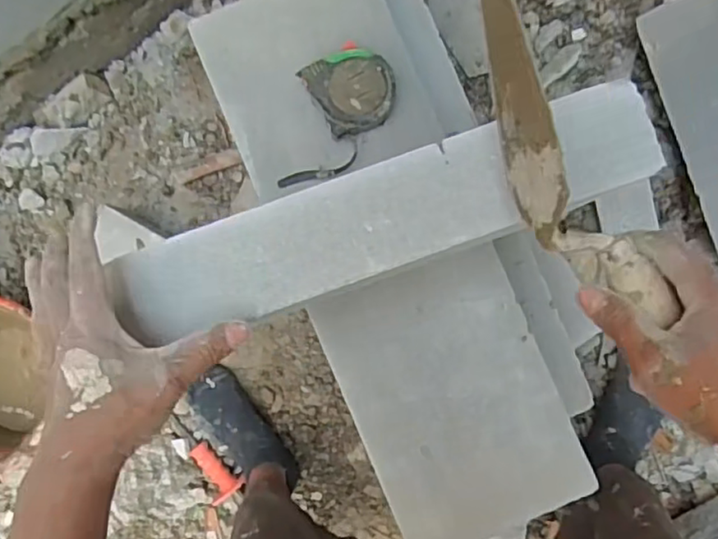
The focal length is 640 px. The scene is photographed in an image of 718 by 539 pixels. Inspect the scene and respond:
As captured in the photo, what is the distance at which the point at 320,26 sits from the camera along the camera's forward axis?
63.5 cm

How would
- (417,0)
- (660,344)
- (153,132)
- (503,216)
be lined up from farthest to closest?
(153,132) → (417,0) → (503,216) → (660,344)

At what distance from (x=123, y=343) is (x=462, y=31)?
0.706 metres

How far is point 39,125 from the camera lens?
103.5 cm

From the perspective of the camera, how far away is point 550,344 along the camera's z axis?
0.706 m

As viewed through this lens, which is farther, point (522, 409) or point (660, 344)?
point (522, 409)

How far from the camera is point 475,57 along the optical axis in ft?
2.986

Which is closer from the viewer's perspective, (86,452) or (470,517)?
(86,452)

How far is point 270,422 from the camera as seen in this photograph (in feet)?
3.373

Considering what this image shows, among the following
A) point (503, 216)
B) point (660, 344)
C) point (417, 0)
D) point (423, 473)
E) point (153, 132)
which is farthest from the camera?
point (153, 132)

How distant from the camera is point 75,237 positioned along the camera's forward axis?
0.398 metres

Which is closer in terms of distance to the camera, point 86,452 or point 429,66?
point 86,452

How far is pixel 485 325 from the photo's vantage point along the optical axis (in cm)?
63.3

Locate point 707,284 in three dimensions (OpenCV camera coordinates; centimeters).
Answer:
(18.6, 0.8, 33.9)

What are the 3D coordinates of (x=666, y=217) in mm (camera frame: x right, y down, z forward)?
(439, -74, 907)

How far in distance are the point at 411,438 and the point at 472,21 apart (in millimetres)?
586

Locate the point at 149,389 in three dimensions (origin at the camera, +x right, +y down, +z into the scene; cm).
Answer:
(-12.2, 7.0, 37.0)

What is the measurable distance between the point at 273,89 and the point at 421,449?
1.281ft

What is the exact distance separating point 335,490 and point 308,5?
0.752m

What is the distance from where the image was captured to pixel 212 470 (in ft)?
3.320

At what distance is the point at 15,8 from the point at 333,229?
25.47 inches

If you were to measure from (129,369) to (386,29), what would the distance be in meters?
0.439

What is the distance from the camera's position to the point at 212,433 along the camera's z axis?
3.316ft
